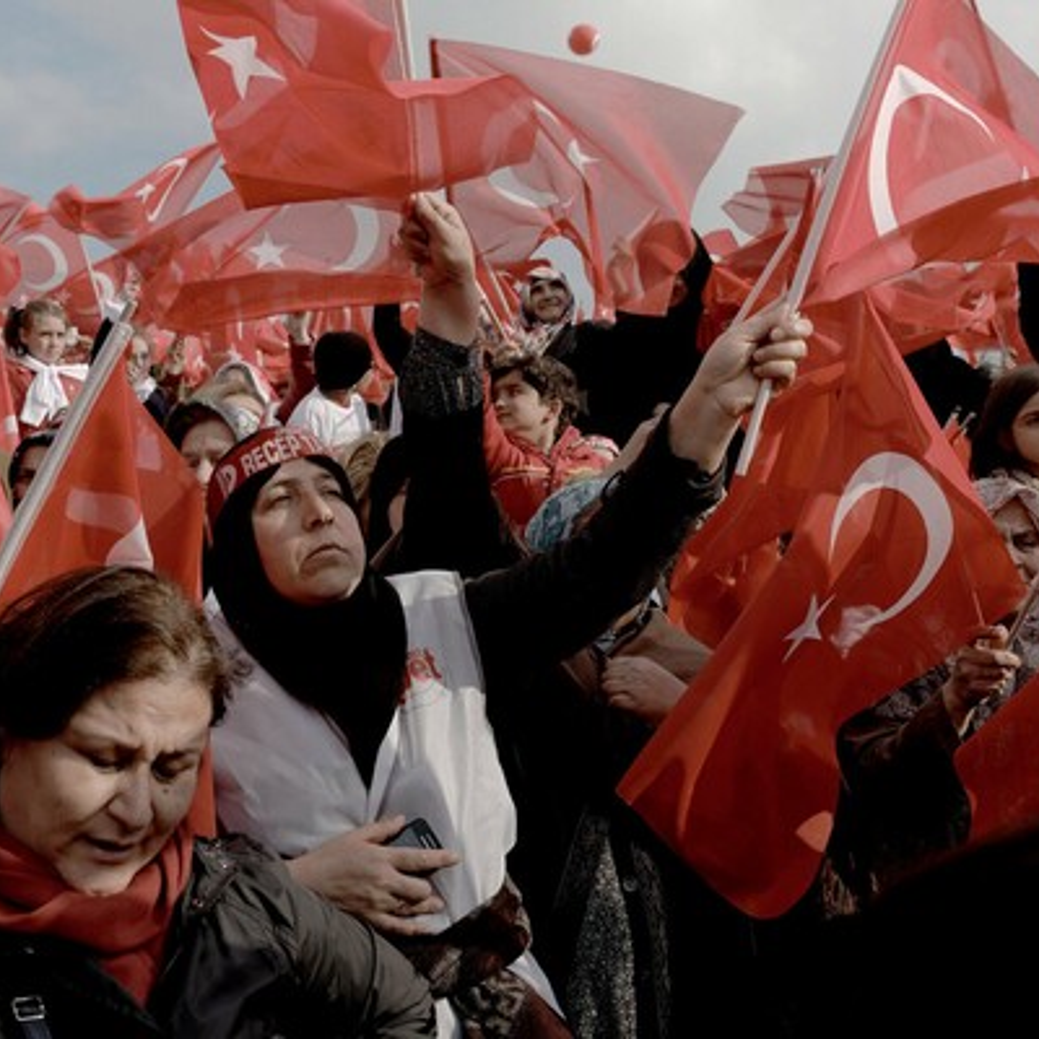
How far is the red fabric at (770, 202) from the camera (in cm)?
573.8
